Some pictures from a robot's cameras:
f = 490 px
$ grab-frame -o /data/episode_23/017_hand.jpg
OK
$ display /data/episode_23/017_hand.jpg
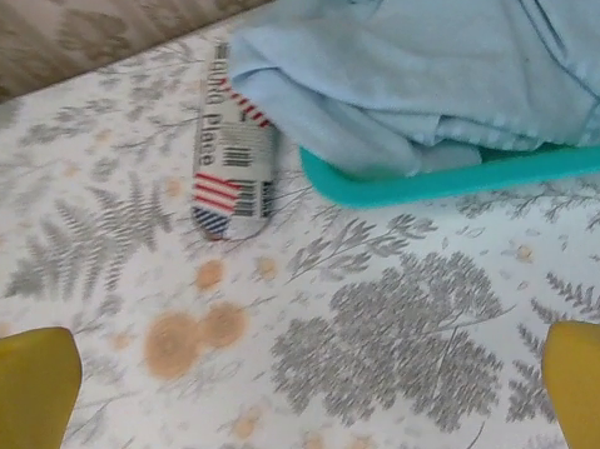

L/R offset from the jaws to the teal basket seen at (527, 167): 10.5 cm to the right
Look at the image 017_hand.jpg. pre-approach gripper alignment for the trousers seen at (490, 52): 10.5 cm to the right; 1.3 cm up
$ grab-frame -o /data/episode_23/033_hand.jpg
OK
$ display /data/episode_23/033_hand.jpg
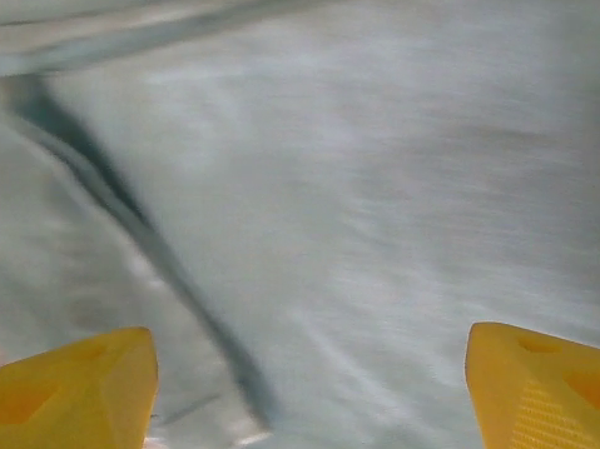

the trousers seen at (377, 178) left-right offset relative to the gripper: 2.8 cm to the right
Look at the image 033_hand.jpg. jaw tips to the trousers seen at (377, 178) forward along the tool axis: 10.0 cm
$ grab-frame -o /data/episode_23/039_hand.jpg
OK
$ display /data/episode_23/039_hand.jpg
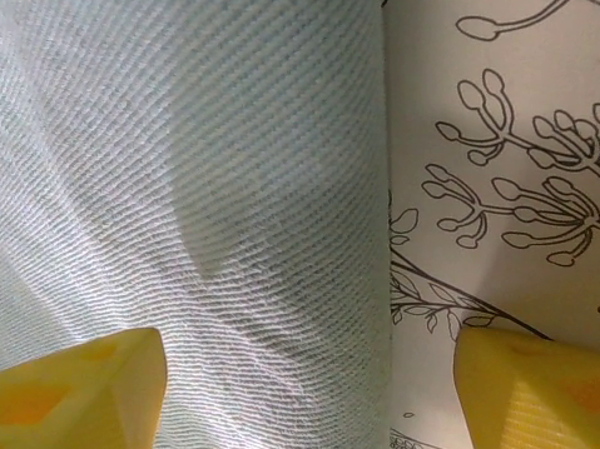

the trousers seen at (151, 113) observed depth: 7.5 cm
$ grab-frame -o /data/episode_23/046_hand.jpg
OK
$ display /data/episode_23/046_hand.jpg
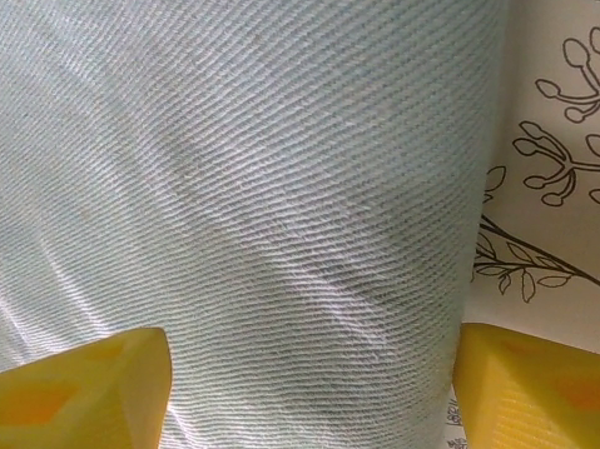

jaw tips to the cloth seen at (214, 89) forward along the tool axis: 1.8 cm
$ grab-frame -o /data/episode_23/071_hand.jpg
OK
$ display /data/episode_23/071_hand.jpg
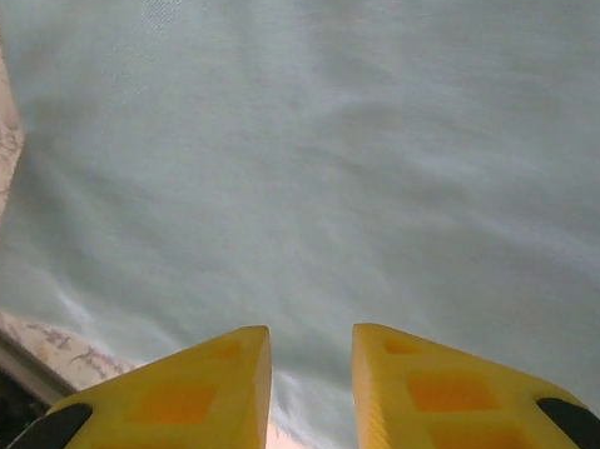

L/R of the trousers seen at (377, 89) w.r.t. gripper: right
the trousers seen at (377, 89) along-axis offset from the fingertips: 9.3 cm
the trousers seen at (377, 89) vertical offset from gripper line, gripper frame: 2.4 cm up
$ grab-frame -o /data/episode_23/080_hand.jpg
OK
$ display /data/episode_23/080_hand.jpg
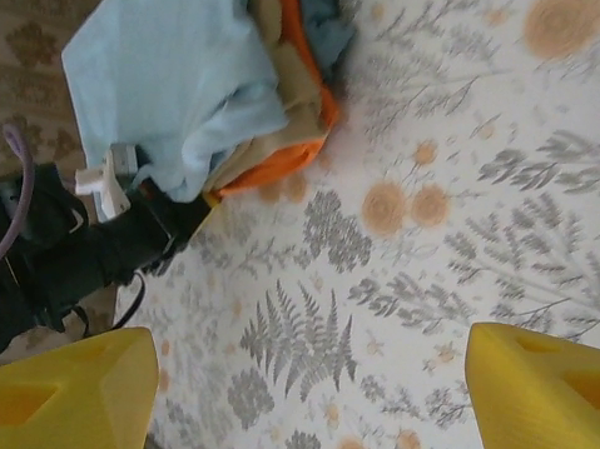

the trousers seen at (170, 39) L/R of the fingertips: left
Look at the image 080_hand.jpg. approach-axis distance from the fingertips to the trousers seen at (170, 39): 37.9 cm
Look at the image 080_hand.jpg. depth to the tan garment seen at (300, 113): 36.1 cm
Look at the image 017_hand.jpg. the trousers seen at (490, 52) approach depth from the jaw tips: 20.5 cm
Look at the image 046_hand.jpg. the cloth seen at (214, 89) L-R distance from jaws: 1.8 cm to the left
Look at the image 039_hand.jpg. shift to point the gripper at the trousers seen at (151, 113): 2.5 cm to the left; 4.7 cm up
